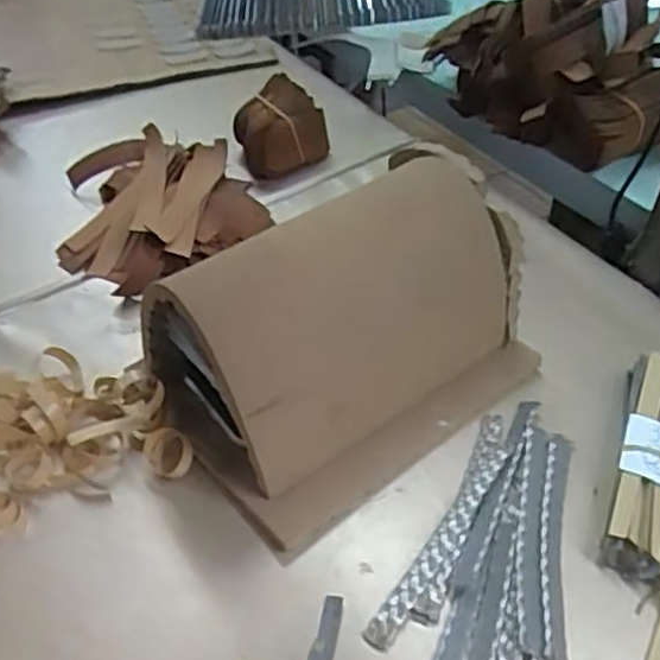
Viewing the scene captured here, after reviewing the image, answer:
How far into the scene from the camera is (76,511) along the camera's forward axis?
421 mm

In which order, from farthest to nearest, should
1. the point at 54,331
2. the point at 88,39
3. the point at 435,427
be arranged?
the point at 88,39
the point at 54,331
the point at 435,427

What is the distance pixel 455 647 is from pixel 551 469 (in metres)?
0.117

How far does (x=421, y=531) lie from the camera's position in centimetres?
40.4

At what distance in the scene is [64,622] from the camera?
1.242 feet

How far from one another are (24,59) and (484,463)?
2.138 ft

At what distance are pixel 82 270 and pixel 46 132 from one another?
196mm

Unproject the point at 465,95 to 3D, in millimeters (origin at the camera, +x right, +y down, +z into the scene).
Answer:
(107, -184, 607)

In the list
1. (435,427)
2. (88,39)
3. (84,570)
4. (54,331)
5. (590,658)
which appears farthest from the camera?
(88,39)

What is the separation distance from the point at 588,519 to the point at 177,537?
22.2 cm

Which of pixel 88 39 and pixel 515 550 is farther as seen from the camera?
pixel 88 39

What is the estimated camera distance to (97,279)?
540mm

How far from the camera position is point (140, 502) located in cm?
42.1

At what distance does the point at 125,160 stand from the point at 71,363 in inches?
7.83

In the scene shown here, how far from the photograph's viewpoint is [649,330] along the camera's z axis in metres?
0.526

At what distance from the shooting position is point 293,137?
2.036ft

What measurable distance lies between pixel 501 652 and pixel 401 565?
63 millimetres

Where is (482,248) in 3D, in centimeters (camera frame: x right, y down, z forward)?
(8.8, -4.7, 44.2)

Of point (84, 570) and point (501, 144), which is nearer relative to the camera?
point (84, 570)

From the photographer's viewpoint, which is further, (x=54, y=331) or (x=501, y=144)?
(x=501, y=144)

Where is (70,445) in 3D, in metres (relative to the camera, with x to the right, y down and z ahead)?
(-0.144, 0.065, 0.431)

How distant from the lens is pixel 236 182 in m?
0.614

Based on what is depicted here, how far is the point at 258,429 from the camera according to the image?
15.04 inches
